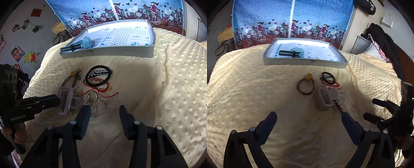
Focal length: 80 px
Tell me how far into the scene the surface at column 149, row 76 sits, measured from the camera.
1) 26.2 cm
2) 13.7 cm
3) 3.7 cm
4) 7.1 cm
2
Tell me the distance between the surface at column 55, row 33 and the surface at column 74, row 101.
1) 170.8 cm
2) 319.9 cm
1
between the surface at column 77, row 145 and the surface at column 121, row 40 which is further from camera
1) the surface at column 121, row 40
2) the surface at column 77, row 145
1
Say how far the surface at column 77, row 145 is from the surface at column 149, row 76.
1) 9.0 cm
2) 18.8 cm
2
